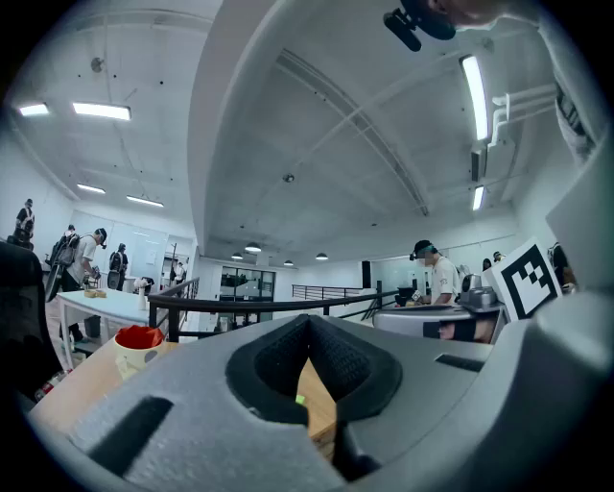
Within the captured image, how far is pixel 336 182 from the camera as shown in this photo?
10.621ft

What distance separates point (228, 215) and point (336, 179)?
141.82 inches

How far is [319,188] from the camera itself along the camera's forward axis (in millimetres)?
3467

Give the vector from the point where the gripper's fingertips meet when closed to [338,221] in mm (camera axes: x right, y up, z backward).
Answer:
(1064, 832, -4834)

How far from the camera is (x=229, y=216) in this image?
4.546 m

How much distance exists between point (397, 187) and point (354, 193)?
3.745 ft

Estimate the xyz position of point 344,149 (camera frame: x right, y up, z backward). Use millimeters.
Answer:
(697, 1754, -2375)

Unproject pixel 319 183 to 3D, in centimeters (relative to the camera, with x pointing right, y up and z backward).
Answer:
(29.8, 143.6, -326.9)

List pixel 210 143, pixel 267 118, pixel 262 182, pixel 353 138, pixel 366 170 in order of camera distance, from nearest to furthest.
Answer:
pixel 210 143 < pixel 267 118 < pixel 353 138 < pixel 366 170 < pixel 262 182

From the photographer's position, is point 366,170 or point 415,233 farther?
point 415,233

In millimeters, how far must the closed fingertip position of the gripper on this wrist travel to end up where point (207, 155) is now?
1537

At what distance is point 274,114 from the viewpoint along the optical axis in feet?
5.878

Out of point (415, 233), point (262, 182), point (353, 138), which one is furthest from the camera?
point (415, 233)

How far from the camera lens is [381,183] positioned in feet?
10.336

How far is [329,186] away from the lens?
3394mm

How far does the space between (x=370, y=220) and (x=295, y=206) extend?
8.886 feet

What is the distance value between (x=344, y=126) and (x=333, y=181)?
1.348m

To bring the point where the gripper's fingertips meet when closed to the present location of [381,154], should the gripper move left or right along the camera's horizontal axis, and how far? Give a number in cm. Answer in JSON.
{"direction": "right", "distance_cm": 135.7}

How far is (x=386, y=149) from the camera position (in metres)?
2.185

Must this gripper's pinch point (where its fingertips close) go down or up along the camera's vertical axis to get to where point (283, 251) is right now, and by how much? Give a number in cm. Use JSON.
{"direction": "down", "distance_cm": 30.2}

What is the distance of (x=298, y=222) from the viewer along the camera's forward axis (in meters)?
4.967

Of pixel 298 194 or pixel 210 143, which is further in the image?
pixel 298 194

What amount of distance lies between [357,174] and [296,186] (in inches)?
56.80

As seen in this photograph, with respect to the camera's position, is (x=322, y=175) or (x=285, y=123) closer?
(x=285, y=123)

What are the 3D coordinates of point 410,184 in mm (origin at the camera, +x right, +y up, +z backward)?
(2543, 1458, -3011)

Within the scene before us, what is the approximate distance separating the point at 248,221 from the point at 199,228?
233.3 centimetres

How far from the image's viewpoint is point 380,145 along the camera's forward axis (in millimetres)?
2126
